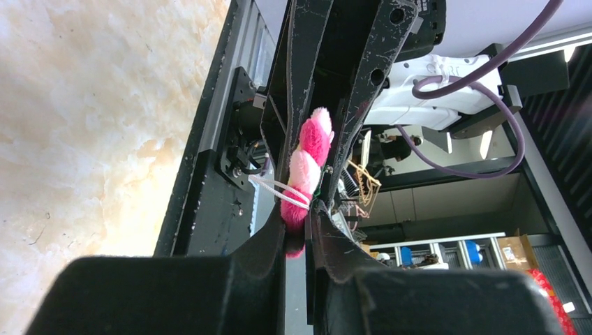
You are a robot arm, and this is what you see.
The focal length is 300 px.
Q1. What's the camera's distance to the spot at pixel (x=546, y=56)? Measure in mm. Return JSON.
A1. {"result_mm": 779}

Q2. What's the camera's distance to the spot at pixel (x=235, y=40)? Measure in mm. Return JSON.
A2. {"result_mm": 500}

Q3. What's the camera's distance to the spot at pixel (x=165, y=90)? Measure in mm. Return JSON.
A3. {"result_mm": 316}

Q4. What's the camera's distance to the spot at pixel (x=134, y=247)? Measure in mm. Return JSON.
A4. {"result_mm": 248}

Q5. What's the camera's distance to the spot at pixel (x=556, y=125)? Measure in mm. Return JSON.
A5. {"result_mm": 3579}

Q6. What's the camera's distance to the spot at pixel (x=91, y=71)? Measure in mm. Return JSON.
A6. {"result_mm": 237}

